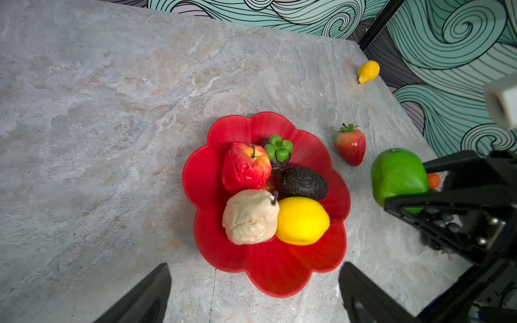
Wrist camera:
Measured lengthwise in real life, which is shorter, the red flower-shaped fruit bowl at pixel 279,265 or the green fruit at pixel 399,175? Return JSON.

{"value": "green fruit"}

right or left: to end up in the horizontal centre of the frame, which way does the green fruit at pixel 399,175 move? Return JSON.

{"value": "left"}

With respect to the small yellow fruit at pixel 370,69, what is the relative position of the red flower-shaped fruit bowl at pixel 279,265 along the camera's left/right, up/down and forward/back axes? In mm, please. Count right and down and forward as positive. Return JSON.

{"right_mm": -313, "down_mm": 395, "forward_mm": -296}

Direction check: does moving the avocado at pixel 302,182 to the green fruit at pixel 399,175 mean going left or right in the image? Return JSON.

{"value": "right"}

